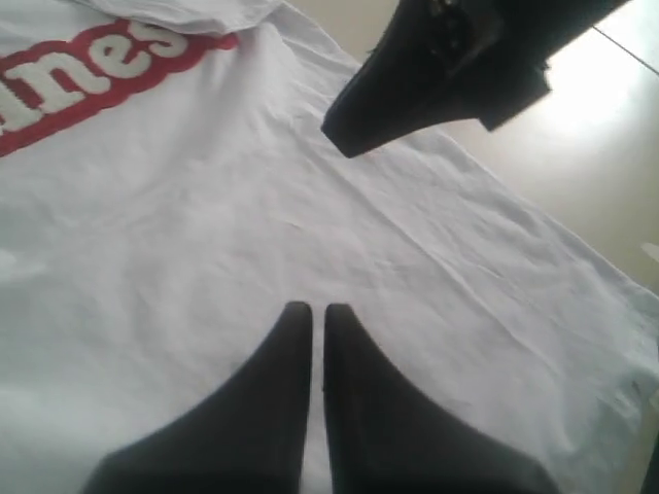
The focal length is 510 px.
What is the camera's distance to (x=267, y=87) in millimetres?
380

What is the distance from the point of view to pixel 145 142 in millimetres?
325

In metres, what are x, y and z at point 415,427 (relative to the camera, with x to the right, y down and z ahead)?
(0.012, 0.028, 0.071)

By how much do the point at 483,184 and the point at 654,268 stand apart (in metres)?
0.152

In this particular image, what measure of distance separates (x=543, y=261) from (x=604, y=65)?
0.333 m

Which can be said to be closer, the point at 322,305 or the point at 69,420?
the point at 69,420

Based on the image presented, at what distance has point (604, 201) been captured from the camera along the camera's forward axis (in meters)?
0.440

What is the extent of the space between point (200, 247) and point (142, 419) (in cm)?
9.7

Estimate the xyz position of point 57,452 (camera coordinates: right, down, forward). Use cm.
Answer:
(-11.6, 9.8, 22.0)

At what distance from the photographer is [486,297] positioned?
1.123 feet

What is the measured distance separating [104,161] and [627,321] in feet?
1.209

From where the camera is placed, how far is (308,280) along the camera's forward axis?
309mm

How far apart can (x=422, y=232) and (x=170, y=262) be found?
0.569 ft

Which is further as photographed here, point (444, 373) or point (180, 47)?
point (180, 47)

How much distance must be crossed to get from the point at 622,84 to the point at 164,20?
48.7cm

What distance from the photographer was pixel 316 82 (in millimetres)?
413

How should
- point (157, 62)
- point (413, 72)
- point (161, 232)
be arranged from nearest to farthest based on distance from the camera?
point (413, 72), point (161, 232), point (157, 62)

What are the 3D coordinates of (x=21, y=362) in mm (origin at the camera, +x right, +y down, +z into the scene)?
(-140, 64, 234)

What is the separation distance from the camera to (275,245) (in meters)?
0.315

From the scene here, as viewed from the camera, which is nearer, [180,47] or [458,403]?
[458,403]

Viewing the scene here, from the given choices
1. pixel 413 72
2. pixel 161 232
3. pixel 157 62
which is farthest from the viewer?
pixel 157 62

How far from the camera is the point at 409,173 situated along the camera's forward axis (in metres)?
0.387

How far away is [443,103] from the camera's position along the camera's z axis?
0.654 ft
